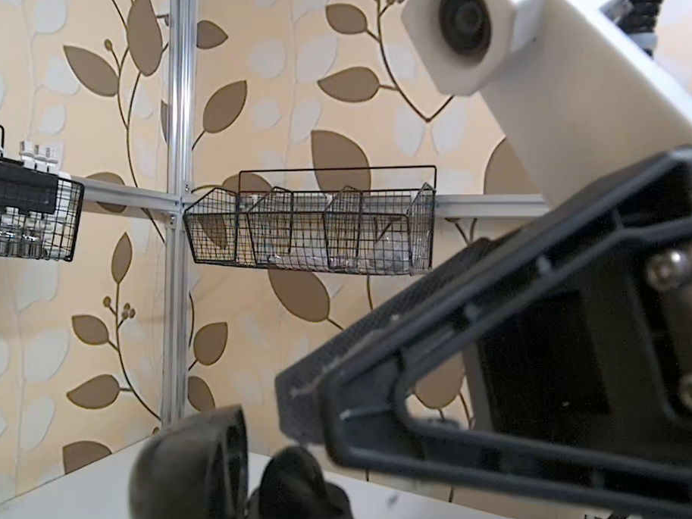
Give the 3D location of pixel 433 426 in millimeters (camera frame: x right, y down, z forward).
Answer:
(15, 29, 93)

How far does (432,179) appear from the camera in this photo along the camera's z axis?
80.6 cm

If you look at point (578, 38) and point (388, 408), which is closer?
point (388, 408)

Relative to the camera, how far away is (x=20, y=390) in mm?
675

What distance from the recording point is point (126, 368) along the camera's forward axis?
34.30 inches

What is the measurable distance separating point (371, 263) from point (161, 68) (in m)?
0.57

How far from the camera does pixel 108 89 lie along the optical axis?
0.82 metres

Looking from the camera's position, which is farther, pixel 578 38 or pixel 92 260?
pixel 92 260

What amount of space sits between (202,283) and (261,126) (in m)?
0.30

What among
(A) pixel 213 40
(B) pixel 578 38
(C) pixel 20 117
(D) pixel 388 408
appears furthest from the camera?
(A) pixel 213 40

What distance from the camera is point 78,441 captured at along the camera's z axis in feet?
2.52

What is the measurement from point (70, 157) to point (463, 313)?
2.664 ft

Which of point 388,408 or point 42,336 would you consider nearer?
point 388,408

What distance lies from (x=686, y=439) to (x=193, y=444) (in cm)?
9.1

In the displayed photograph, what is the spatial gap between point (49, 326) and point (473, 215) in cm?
65.2

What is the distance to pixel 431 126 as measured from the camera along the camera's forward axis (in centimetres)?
81.7

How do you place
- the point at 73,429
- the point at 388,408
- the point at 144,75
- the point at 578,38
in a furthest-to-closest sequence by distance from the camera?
the point at 144,75 > the point at 73,429 > the point at 578,38 > the point at 388,408

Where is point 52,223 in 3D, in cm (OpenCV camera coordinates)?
(-33.2, -3.8, 54.5)

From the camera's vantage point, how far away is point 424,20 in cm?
15.1

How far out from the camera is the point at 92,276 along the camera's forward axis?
0.80 meters

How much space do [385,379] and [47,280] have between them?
2.536ft

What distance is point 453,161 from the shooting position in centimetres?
80.3

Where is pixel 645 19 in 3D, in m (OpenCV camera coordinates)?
(0.084, -0.063, 0.158)
